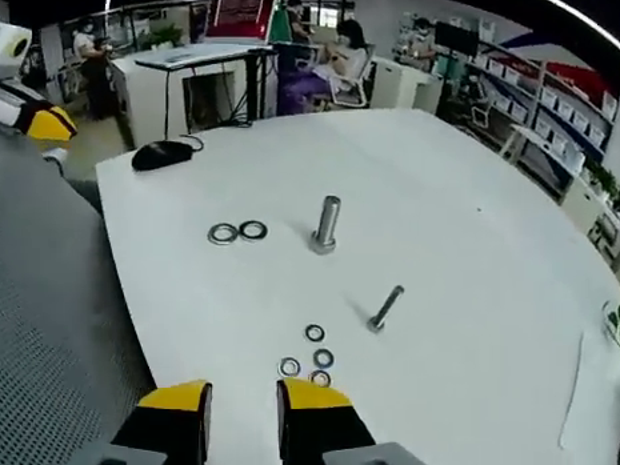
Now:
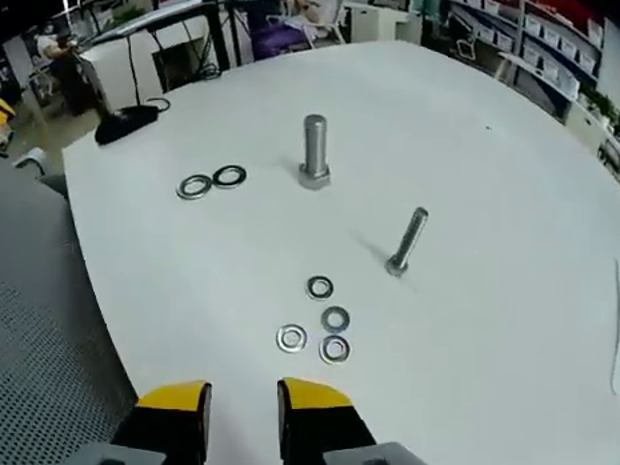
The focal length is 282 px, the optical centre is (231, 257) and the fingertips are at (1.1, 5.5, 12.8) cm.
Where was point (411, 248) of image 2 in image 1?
[388, 313]
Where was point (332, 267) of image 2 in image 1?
[325, 319]
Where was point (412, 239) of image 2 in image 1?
[390, 306]
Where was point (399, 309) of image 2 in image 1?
[373, 358]
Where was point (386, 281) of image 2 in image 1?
[367, 336]
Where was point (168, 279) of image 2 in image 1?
[194, 310]
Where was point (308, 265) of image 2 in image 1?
[306, 315]
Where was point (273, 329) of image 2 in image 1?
[275, 360]
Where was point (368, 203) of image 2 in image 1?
[362, 272]
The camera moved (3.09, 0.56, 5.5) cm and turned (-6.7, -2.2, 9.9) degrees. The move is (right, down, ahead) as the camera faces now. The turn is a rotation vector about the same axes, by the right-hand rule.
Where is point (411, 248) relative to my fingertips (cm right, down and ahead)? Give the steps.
Same point in image 1: (388, 313)
Lens distortion: too large to triangulate
Depth ≈ 16.2 cm
Right of the camera ≈ 12.0 cm
Down from the camera ≈ -0.6 cm
From the fingertips = (right, down, depth) − fingertips = (12.0, -0.6, 16.2) − (1.1, 5.5, 12.8) = (10.9, -6.1, 3.4) cm
Between the fingers? no
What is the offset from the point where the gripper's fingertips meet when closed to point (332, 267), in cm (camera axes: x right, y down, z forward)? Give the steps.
Same point in image 1: (325, 319)
Lens distortion: too large to triangulate
Depth ≈ 19.8 cm
Right of the camera ≈ 7.4 cm
Down from the camera ≈ 0.7 cm
From the fingertips = (right, down, depth) − fingertips = (7.4, 0.7, 19.8) − (1.1, 5.5, 12.8) = (6.3, -4.8, 7.0) cm
Between the fingers? no
